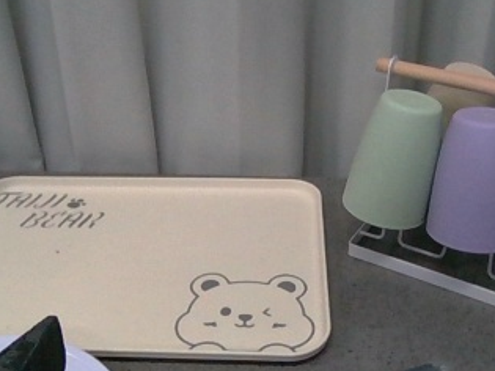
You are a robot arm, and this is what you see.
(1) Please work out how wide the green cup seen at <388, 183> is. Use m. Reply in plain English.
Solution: The true width of the green cup seen at <388, 183> is 0.069 metres.
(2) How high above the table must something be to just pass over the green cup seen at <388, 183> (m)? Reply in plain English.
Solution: Measured up from the table, the highest point of the green cup seen at <388, 183> is at 0.162 metres.
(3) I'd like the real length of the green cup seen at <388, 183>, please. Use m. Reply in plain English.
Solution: At its longest, the green cup seen at <388, 183> measures roughly 0.123 metres.
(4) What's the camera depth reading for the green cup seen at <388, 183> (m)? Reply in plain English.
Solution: The camera is separated from the green cup seen at <388, 183> by 0.543 metres.
